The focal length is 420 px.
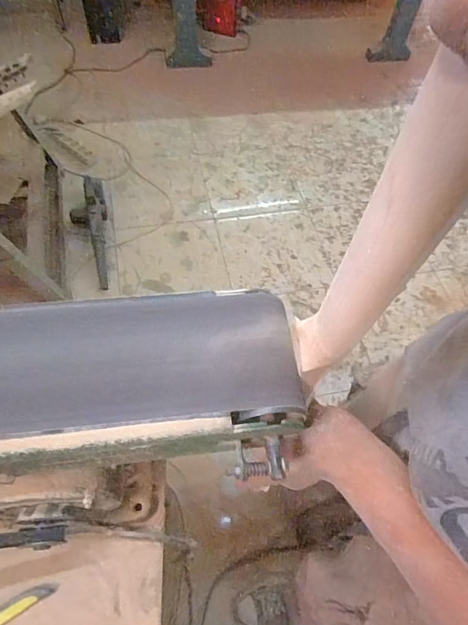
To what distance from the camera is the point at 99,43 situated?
227.1cm

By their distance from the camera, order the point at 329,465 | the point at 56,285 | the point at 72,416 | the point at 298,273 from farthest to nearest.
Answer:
the point at 298,273, the point at 56,285, the point at 329,465, the point at 72,416

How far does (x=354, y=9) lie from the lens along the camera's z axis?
2.332 m

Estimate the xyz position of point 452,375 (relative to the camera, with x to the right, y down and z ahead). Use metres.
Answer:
(0.164, 0.048, 0.315)

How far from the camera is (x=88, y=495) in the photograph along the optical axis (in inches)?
14.48

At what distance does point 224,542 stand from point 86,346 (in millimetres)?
991

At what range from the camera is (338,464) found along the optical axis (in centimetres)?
35.8

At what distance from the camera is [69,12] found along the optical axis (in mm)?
2260

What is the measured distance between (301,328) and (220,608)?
0.983 m

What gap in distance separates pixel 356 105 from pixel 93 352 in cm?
218.9

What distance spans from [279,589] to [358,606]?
65.6cm

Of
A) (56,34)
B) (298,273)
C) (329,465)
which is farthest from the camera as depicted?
(56,34)

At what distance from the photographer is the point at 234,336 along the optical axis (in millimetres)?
330

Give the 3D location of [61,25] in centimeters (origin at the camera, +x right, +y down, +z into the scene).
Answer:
(-93.5, -155.4, 226.8)

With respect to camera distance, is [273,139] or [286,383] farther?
[273,139]

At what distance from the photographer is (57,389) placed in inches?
11.85

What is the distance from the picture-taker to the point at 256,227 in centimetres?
167.5

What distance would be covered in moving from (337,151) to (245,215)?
0.598 meters

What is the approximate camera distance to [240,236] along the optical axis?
164.3 cm

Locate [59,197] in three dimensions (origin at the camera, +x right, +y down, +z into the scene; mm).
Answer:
(-664, -437, 1597)

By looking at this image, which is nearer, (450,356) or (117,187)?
(450,356)

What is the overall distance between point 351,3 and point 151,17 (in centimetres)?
109.1

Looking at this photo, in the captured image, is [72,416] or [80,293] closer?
[72,416]
